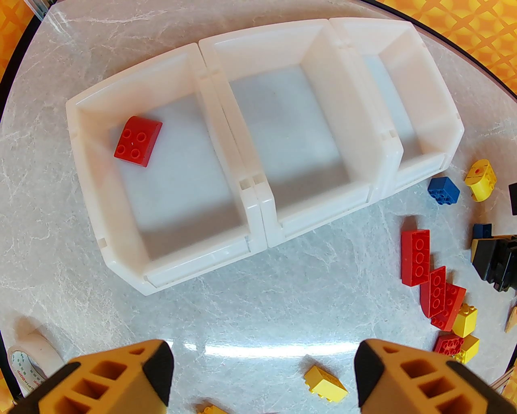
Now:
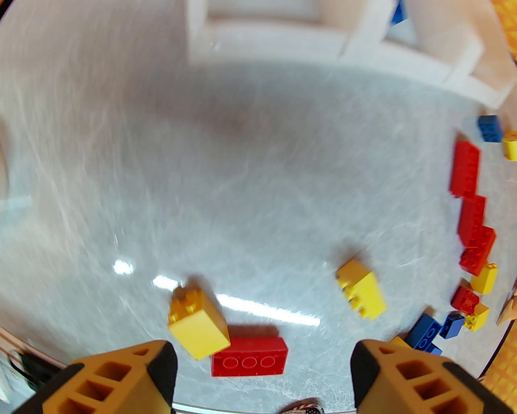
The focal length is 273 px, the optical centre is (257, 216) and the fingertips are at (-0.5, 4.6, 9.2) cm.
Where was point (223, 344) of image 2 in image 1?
out of view
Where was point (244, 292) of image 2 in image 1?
[242, 401]
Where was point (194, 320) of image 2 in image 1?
out of view
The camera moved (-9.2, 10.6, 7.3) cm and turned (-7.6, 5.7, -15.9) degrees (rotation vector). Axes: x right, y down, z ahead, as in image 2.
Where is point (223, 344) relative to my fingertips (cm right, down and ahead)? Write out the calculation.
Match in image 1: out of view, so can't triangulate
Depth by eye: about 18.3 cm
Right of the camera: about -2.5 cm
Down from the camera: about 9.4 cm
Offset = (right, down, depth) - fingertips = (-2.5, 9.4, 18.3) - (-0.5, 4.6, 9.2) = (-2.0, 4.8, 9.1) cm
Between the fingers? no
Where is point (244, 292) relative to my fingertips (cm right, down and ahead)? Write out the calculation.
Match in image 1: (242, 401)
Lens distortion: too large to triangulate
Depth by eye: about 21.5 cm
Right of the camera: about -1.0 cm
Down from the camera: about 6.2 cm
Offset = (right, down, depth) - fingertips = (-1.0, 6.2, 21.5) - (-0.5, 4.6, 9.2) = (-0.5, 1.6, 12.3) cm
Between the fingers? no
